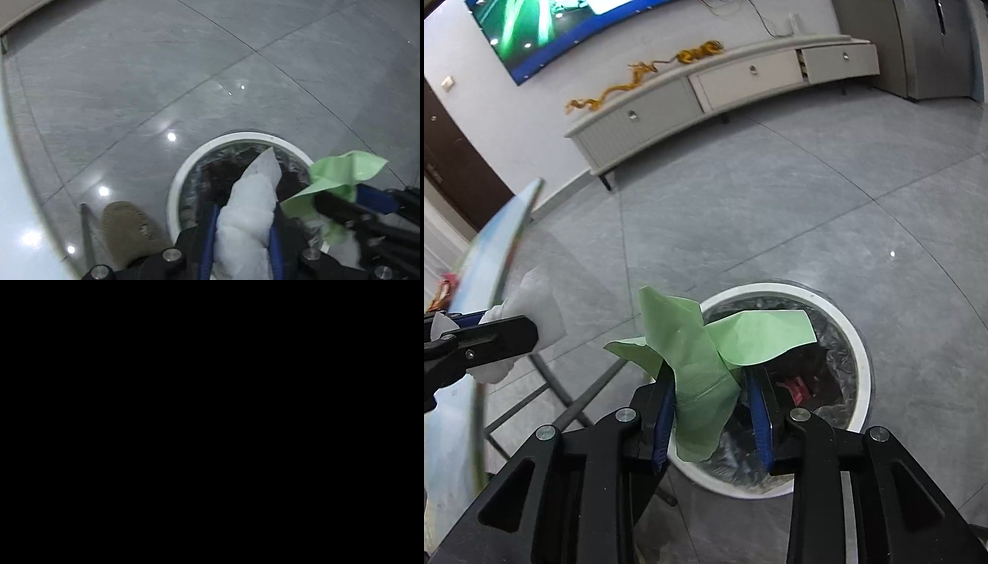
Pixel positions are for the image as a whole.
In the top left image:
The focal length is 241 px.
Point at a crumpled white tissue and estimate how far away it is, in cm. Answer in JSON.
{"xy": [245, 234], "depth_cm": 9.8}
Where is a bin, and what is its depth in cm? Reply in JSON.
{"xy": [182, 180], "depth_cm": 32.5}
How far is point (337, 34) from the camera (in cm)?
107.6
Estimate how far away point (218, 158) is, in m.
0.37
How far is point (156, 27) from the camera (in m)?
0.85
